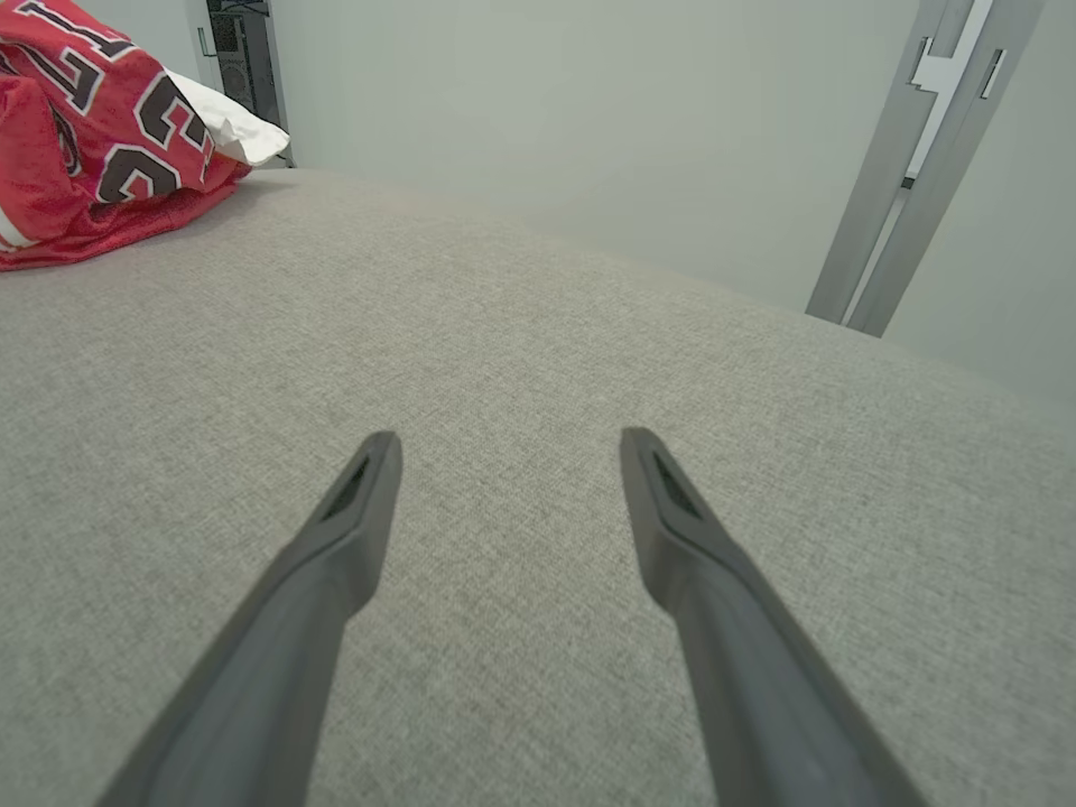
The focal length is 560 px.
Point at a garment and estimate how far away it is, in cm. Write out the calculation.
Pixel: (64, 136)
Edge pixels: (8, 269), (143, 50)
Apparent size = √((143 − 8)² + (269 − 50)²) = 257 px
True size ≈ 14.3 cm
Depth = focal length × true size / apparent size = 560 × 14.3 / 257 = 31.2 cm
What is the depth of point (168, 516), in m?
0.163
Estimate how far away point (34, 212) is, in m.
0.284
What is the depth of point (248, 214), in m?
0.384
